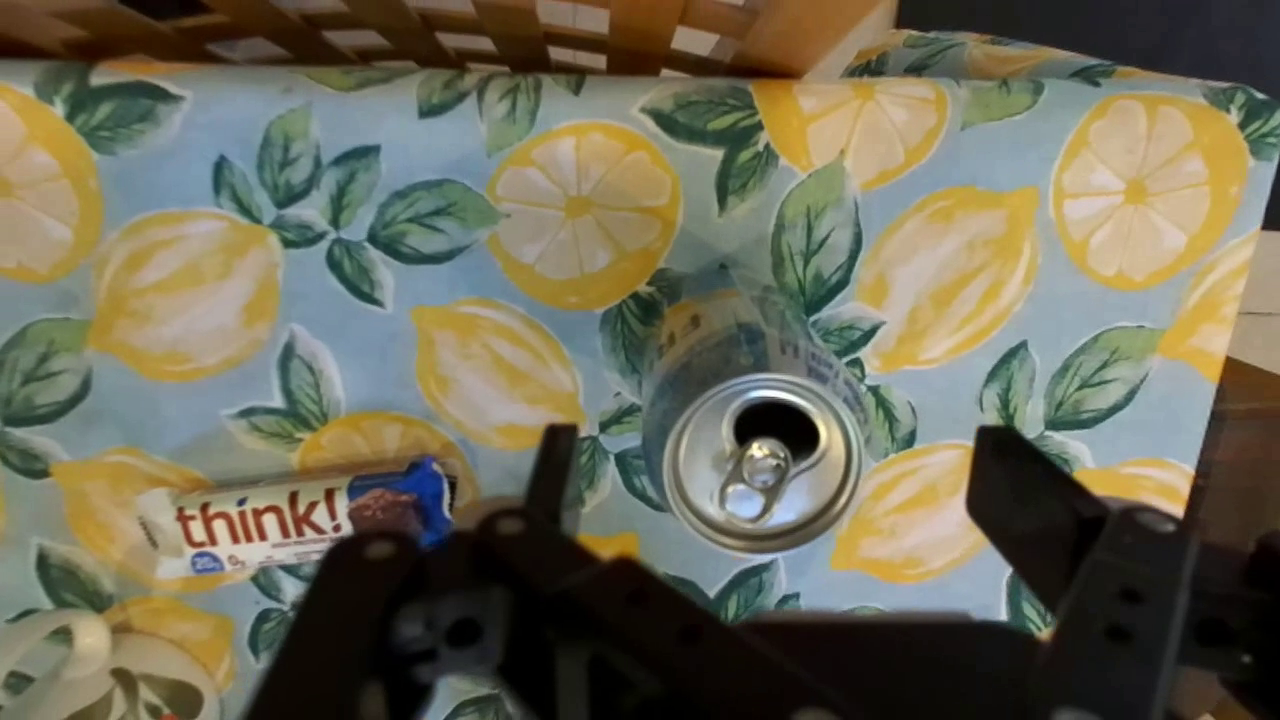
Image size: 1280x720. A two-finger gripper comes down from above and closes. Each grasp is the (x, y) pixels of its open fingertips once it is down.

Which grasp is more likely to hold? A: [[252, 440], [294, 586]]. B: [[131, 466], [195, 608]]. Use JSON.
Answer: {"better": "A", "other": "off_balance"}

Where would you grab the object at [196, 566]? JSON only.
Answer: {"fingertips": [[292, 453], [324, 567]]}

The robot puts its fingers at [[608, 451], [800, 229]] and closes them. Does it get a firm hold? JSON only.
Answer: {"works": false, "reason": "slips"}

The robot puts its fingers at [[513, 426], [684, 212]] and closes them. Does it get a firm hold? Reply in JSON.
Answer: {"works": false, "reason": "misses"}

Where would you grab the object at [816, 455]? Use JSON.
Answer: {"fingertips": [[617, 458], [884, 365]]}

